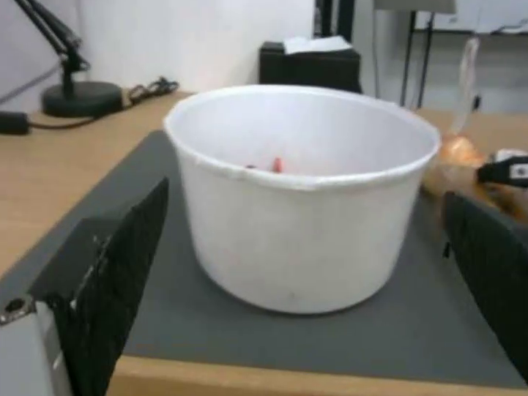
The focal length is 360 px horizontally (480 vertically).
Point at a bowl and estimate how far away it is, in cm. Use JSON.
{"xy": [302, 201], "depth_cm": 21.7}
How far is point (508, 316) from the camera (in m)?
0.092
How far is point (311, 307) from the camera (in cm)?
26.2
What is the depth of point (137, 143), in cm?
53.1
